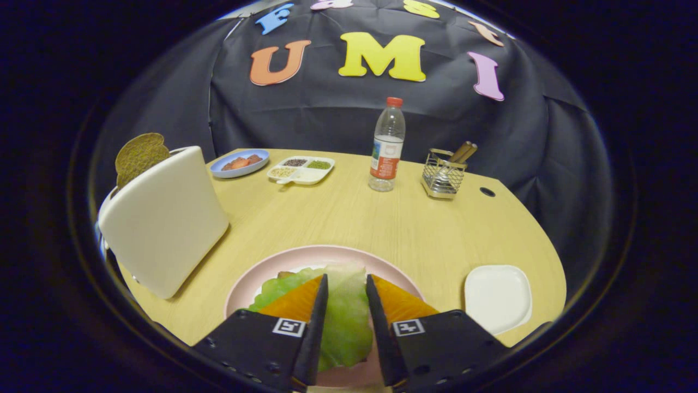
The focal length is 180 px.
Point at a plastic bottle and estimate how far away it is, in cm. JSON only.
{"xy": [389, 137], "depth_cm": 32.7}
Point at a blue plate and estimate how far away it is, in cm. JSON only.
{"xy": [236, 172], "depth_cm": 39.7}
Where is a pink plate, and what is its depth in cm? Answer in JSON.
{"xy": [292, 260], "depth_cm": 19.5}
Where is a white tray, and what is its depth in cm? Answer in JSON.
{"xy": [306, 176], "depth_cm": 41.9}
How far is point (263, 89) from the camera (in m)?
0.574
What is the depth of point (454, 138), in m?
0.629
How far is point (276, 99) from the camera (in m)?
0.609
